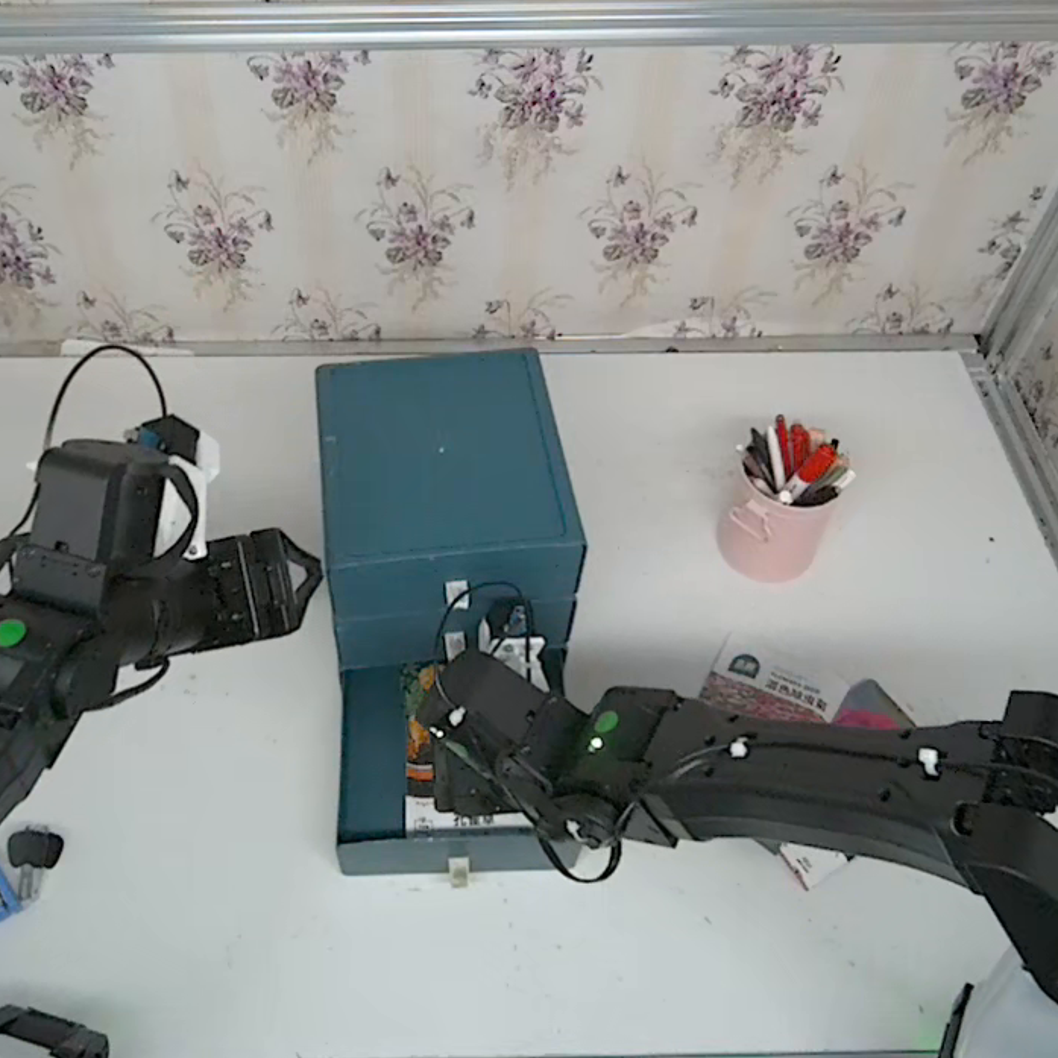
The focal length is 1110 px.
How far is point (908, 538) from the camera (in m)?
1.062
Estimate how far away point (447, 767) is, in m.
0.788
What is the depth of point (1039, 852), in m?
0.441
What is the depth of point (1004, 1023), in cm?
57.2
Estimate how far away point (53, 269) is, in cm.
118.0
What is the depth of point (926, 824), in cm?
47.9
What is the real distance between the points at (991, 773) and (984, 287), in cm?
89.7
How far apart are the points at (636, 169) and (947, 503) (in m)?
0.453
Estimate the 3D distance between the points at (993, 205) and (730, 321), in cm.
28.6
